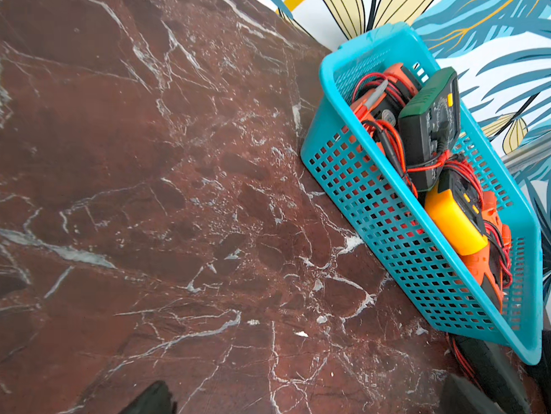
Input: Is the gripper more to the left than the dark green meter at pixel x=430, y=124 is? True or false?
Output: True
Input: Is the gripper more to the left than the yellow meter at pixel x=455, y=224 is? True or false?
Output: True
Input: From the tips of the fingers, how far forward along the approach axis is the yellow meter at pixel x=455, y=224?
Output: About 19.4 centimeters.
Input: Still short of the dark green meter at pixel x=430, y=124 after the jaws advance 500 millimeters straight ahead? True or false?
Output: False
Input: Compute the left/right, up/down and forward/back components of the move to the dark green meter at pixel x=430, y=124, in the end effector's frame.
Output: 11.6 centimeters right, 5.1 centimeters up, 22.0 centimeters forward.
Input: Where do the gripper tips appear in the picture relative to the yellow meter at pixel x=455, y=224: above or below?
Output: Below.
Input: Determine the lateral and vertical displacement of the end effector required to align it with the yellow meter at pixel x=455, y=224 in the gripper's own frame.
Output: 14.9 centimeters right, 3.6 centimeters down.
